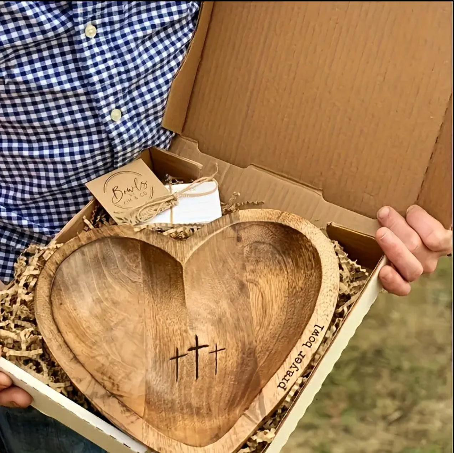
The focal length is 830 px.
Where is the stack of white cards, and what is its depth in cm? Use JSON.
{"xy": [192, 205], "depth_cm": 76.7}
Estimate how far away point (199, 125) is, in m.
0.806
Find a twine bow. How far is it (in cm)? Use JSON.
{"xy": [164, 202], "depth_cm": 76.2}
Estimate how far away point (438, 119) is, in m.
0.716
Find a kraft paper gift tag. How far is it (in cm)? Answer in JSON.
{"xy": [127, 189], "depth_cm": 76.1}
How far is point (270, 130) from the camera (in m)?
0.775
